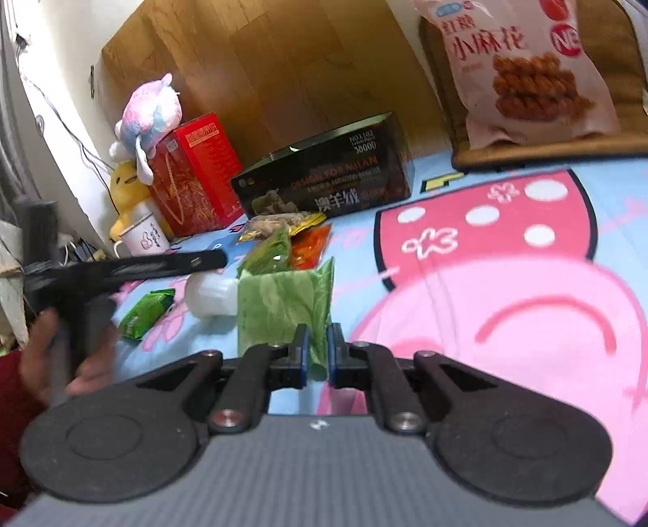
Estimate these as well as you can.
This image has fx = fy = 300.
In this image, the depth of the surface at (412, 207) is roughly 273 mm.
The z-distance from the camera to the surface at (394, 167) is 281 mm.
The surface at (141, 310) appears at a camera distance of 309 mm.
